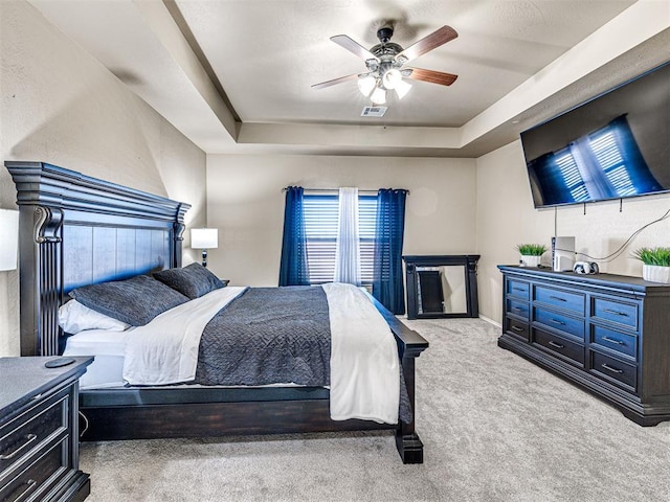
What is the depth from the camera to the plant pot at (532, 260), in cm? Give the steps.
Opposite edges: (520, 260), (541, 261)
True span parallel to the image plane ≈ 23.3 cm
Span in pixels = √((541 − 520)² + (261 − 260)²) = 21 px
Focal length ≈ 350 px
Distance from the camera = focal length × true span / span in pixels = 350 × 23.3 / 21 = 388.3 cm
